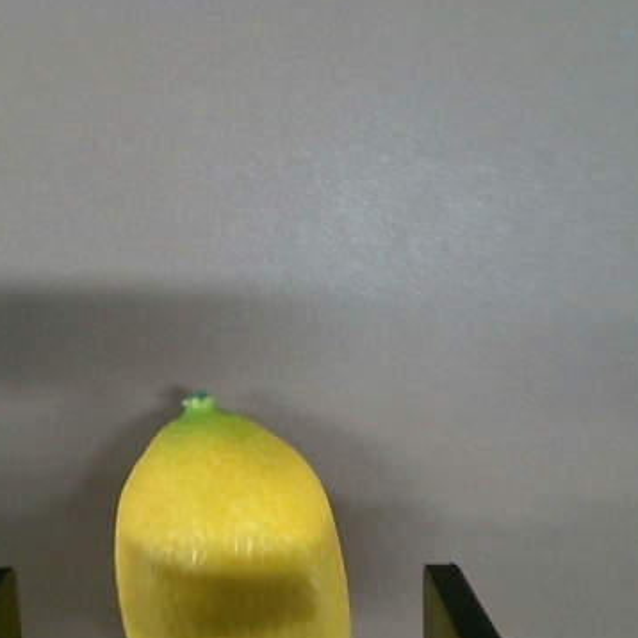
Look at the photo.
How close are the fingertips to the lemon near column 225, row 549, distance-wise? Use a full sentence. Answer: The separation between the fingertips and the lemon near column 225, row 549 measures 0.9 centimetres.
